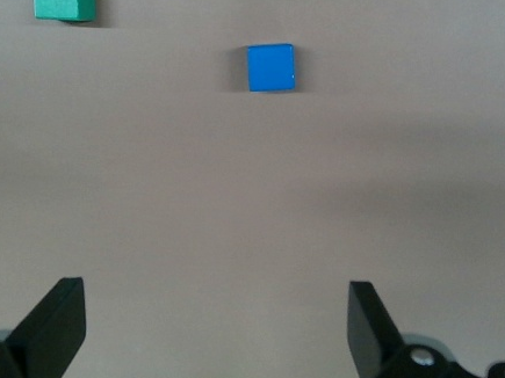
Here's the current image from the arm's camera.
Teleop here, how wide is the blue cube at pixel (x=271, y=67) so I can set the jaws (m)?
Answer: 0.050 m
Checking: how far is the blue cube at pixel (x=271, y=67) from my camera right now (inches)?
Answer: 19.3 in
